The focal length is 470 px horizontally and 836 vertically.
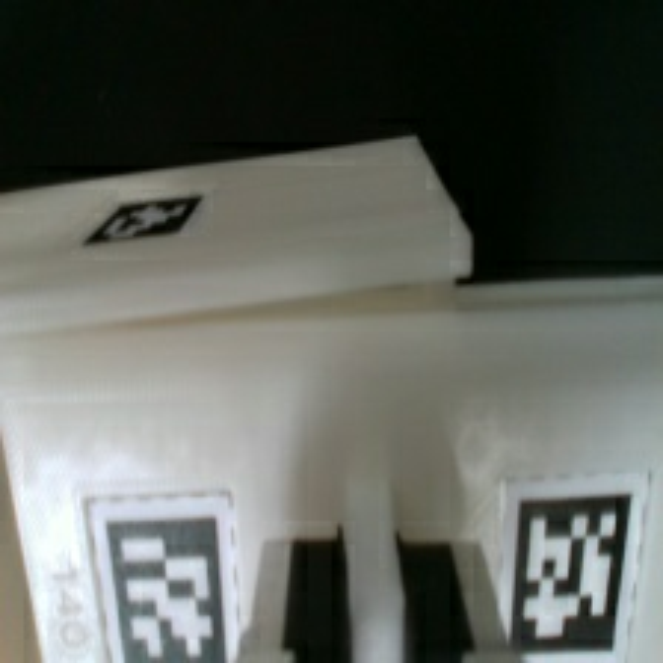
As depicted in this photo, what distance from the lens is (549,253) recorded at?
13.2 centimetres

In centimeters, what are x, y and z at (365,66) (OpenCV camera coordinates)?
(0.8, -3.9, 12.4)

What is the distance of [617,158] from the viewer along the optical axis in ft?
0.416

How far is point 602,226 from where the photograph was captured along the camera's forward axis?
0.130 meters

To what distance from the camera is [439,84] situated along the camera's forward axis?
0.408 feet

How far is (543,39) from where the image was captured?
121mm

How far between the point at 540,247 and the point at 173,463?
103 millimetres

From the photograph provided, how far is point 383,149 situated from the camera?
127 mm

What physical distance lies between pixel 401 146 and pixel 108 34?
0.080 metres

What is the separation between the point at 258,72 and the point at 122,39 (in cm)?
3.6

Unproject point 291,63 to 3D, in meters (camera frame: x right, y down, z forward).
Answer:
(-0.012, -0.039, 0.124)

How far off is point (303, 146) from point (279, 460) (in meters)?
0.065

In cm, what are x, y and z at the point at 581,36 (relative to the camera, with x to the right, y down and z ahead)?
(6.3, -4.2, 12.1)

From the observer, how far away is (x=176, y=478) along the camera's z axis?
0.079 metres

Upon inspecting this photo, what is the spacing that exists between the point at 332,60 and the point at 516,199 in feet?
0.180

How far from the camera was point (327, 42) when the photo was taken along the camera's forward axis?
0.123 metres

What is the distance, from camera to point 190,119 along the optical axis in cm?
12.8
